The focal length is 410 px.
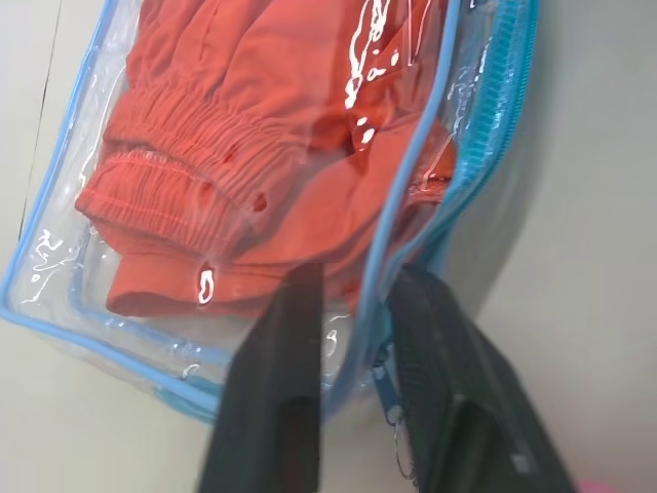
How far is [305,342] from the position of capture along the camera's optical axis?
6.7 centimetres

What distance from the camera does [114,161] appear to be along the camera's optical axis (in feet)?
0.48

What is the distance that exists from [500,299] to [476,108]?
0.06 m

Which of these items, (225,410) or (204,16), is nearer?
(225,410)

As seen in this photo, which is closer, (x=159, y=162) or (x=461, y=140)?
(x=461, y=140)

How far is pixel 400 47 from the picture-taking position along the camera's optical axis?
113 mm

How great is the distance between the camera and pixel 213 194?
12.6 centimetres

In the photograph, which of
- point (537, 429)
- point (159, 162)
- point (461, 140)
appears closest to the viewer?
point (537, 429)

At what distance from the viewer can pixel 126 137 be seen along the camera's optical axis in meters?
0.14

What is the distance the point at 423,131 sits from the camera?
102 mm

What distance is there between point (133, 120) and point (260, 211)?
6.5 centimetres

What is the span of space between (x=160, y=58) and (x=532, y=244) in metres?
0.14

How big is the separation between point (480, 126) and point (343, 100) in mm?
41

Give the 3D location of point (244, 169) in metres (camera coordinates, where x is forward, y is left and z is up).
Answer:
(0.122, 0.025, 0.024)

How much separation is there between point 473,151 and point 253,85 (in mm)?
71

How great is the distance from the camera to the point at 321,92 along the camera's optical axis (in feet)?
0.40

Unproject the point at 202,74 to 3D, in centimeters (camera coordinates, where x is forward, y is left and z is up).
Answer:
(13.5, 4.2, 5.8)

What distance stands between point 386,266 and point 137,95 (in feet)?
0.39

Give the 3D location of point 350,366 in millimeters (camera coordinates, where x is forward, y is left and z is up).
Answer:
(100, -6, -29)

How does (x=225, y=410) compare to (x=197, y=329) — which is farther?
(x=197, y=329)

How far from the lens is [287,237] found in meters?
0.12

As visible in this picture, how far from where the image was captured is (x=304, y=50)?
123 millimetres

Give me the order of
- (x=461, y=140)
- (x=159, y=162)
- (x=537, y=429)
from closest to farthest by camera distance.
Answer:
(x=537, y=429) < (x=461, y=140) < (x=159, y=162)
